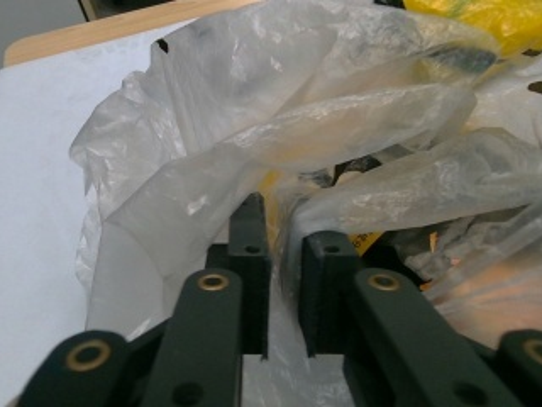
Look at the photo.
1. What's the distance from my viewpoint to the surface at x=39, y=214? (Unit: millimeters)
About 218 millimeters.
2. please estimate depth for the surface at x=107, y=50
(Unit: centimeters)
About 33.1 centimeters.
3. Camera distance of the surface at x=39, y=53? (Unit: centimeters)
About 35.6 centimeters.
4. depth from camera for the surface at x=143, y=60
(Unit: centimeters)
About 31.9 centimeters.
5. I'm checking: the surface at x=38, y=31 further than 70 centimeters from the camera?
Yes.
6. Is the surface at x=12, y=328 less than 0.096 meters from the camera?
No.
